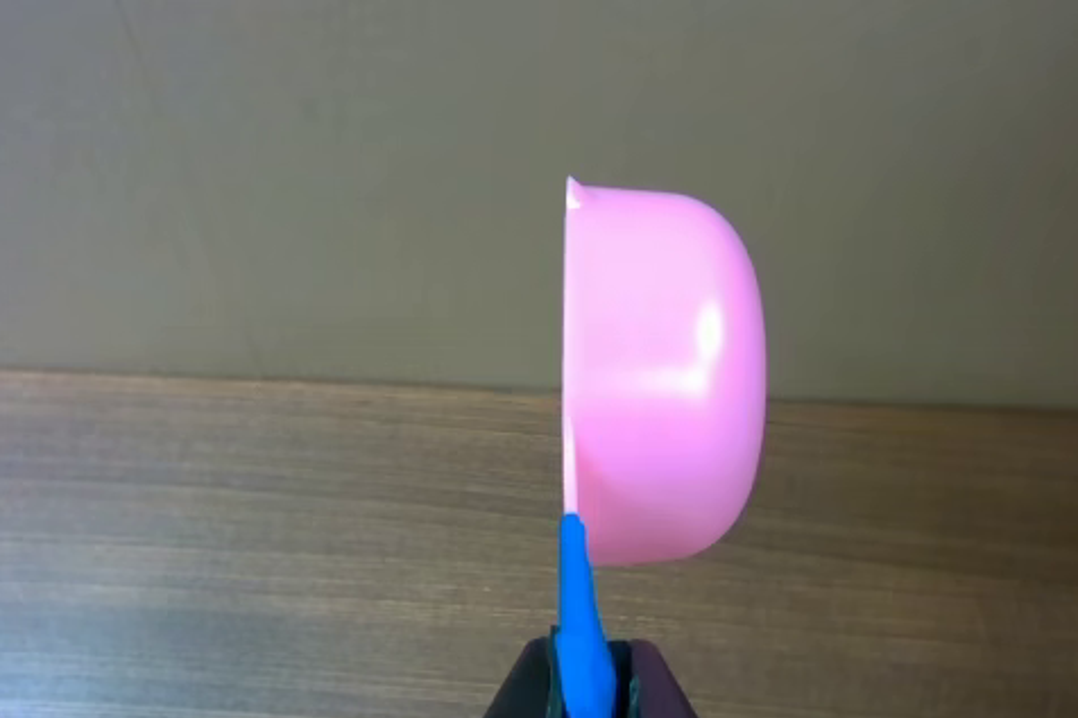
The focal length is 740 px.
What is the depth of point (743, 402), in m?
0.113
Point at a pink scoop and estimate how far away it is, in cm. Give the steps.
Location: (664, 377)
Edges: (565, 371), (764, 371)
Apparent size = 764 - 565 = 199 px
Real size: about 3.1 cm
Depth = focal length * real size / apparent size = 740 * 3.1 / 199 = 11.5 cm
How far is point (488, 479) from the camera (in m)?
0.469
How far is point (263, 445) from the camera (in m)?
0.484
